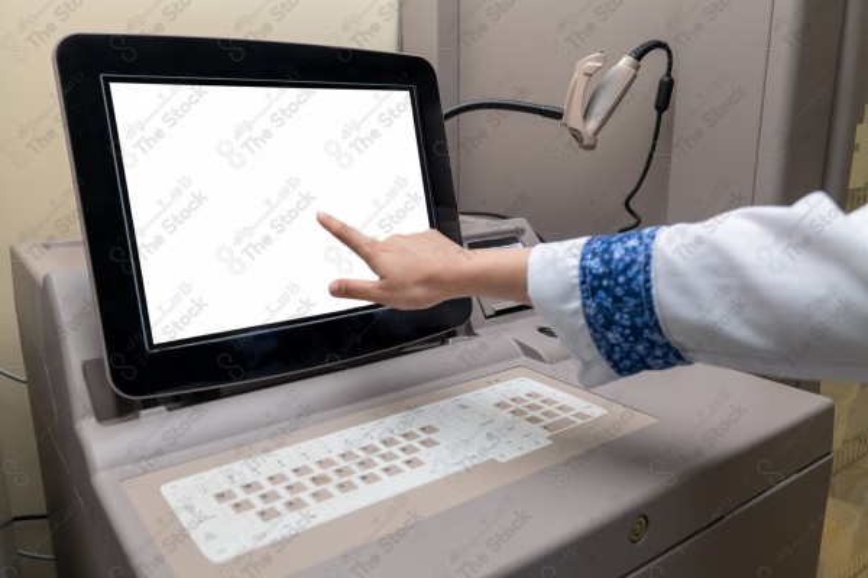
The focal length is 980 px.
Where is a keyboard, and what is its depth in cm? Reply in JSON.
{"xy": [368, 464], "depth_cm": 92.9}
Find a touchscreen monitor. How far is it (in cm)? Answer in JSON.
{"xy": [248, 203], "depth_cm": 104.6}
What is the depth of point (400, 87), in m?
1.169
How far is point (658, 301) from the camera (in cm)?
87.8
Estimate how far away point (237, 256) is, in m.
1.036
